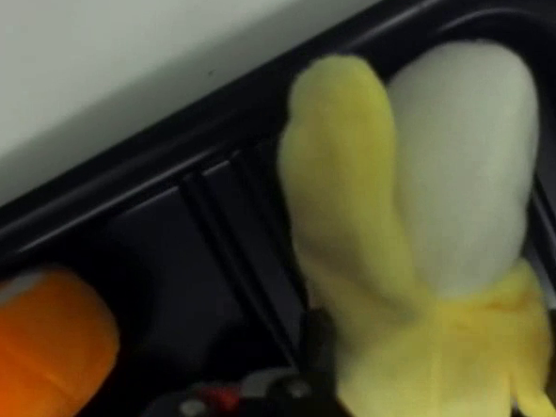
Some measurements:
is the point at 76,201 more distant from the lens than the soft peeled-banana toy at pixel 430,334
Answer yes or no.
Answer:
Yes.
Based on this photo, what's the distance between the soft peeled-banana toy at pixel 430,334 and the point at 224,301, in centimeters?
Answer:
7.9
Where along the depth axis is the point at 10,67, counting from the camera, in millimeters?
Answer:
215
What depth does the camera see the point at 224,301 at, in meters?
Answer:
0.214
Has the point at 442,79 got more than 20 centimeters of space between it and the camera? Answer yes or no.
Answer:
No.
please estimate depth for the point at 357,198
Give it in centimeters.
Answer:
15.1
